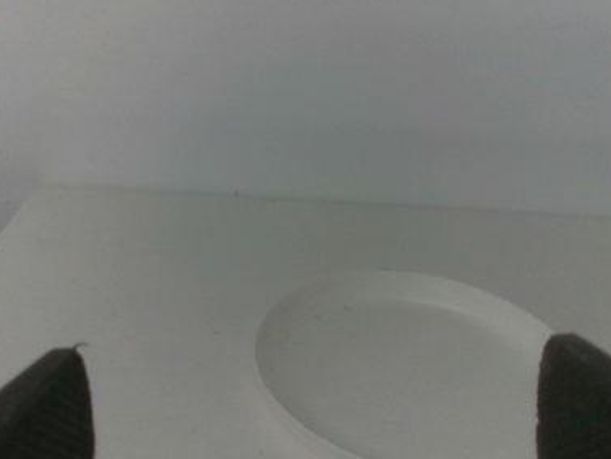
Question: Estimate the camera's range to the white bowl near (410,373). Give it in inches.
Answer: 17.3 inches.

Question: the depth at the surface at (256,317)? Give it in inches.
Answer: 19.2 inches.

Question: Which of the surface at (93,383) and the surface at (193,250) is at the greater distance from the camera?
Answer: The surface at (193,250).

